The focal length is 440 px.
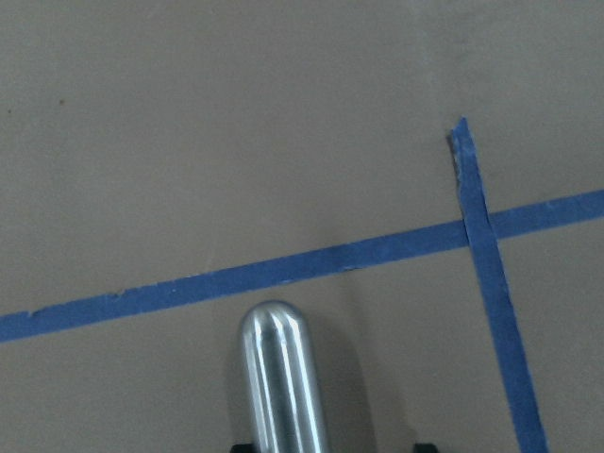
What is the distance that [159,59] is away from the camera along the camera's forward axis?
171mm

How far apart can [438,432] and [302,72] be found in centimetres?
14.0

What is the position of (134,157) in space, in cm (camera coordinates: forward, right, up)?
(16.8, -6.4, 2.7)

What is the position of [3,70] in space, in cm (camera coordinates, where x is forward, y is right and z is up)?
(17.3, -11.9, 6.3)

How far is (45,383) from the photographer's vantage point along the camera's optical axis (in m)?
0.16

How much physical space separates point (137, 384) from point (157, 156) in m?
0.09

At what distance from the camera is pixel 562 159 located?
0.16 m

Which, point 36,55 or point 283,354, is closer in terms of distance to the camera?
point 283,354

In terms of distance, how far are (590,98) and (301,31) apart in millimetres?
110

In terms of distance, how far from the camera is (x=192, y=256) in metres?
0.16

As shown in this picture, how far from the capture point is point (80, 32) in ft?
0.57

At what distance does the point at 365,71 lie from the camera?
6.55 inches

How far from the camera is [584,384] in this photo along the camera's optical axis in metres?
0.15

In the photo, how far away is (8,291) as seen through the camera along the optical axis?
0.540ft

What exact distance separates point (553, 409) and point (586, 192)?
7.7 cm

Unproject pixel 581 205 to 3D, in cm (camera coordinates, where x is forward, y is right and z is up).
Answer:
(15.8, 10.1, 0.9)

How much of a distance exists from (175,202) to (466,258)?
0.358ft

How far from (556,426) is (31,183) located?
0.21 meters

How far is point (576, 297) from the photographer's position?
15.5cm
